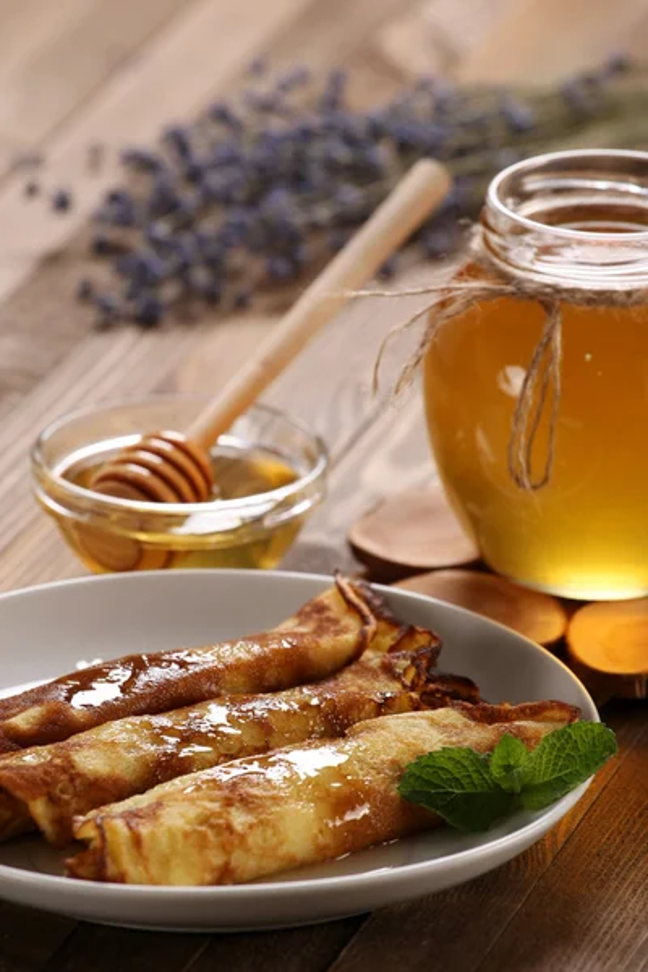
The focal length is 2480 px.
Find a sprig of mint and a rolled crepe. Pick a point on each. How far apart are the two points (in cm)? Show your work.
Sprig of mint: pixel (506, 775), depth ≈ 59.7 cm
Rolled crepe: pixel (290, 799), depth ≈ 58.6 cm
Offset in the image plane ≈ 5.2 cm
Depth offset = 59.7 − 58.6 = 1.1 cm
Total distance = √(offset in the image plane² + depth offset²) = √(5.2² + 1.1²) = 5.3 cm
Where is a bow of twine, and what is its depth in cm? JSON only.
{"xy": [535, 375], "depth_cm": 67.5}
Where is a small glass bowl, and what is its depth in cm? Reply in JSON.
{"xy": [177, 524], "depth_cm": 71.7}
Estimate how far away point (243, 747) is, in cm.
61.5
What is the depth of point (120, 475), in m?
0.73
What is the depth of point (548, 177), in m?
0.71
